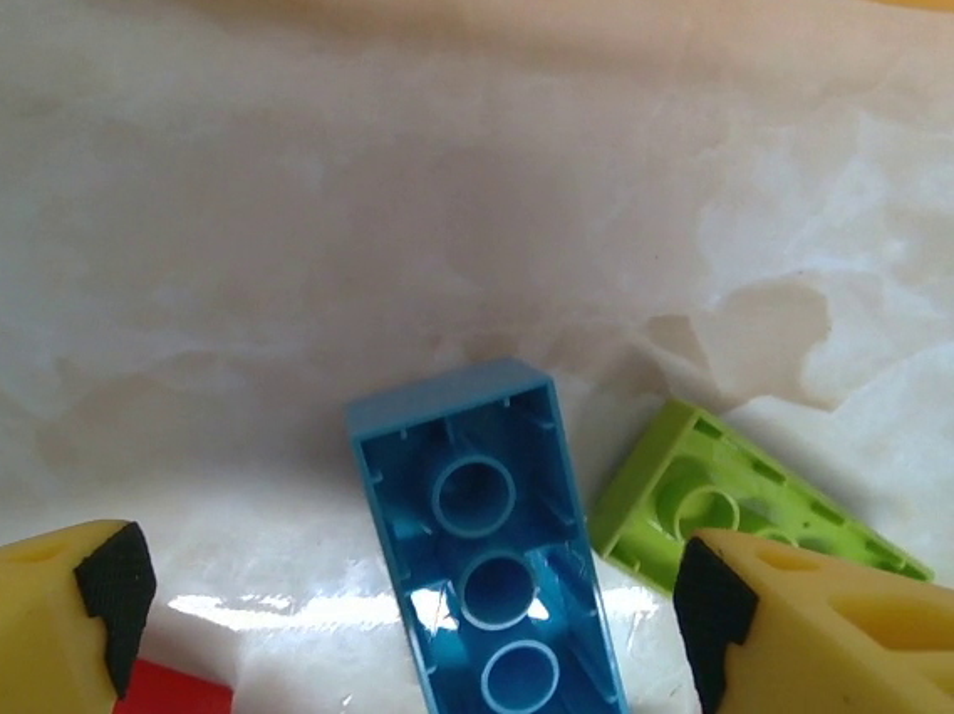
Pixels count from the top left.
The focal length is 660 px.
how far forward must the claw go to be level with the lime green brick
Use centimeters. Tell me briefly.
Approx. 2.7 centimetres.

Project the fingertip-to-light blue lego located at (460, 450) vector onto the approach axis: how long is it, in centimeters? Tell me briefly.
Roughly 1.4 centimetres ahead of the tips.

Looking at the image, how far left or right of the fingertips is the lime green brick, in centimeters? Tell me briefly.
Roughly 5.2 centimetres right.

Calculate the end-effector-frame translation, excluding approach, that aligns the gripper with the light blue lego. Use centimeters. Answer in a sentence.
Go 0.7 centimetres right and 0.8 centimetres up.

